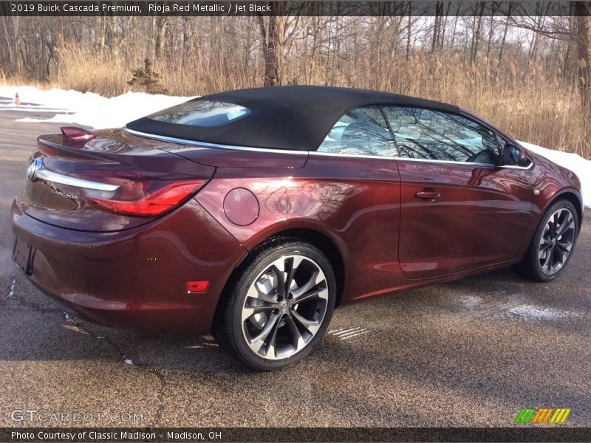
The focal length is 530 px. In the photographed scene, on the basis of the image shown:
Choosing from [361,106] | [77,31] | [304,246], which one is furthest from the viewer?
[77,31]

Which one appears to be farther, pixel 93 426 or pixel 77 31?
pixel 77 31

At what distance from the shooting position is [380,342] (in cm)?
322

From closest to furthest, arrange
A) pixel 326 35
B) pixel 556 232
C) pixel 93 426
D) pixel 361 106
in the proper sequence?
1. pixel 93 426
2. pixel 361 106
3. pixel 556 232
4. pixel 326 35

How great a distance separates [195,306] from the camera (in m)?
2.54

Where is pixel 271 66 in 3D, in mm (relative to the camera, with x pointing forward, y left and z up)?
(14266, 645, 4180)

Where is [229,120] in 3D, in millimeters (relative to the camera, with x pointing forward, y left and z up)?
(3111, 388, 591)

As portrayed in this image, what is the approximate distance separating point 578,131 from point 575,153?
1.35ft

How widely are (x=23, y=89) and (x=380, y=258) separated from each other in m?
29.9

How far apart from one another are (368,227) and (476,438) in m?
1.22

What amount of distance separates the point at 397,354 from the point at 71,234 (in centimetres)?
188

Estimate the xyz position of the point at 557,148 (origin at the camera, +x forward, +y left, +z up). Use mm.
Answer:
(9953, -4912, 1379)

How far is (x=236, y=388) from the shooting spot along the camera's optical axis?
266cm

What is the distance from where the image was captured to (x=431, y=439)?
232cm

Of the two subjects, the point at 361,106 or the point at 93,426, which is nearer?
the point at 93,426

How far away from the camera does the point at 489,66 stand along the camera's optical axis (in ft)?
35.0

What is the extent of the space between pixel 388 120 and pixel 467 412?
1774 mm

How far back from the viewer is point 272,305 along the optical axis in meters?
2.78

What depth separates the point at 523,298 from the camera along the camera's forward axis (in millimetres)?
4012

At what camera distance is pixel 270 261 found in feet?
8.76

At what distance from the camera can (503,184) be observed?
3.78m

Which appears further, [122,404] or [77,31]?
[77,31]

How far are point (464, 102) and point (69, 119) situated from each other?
10074 mm
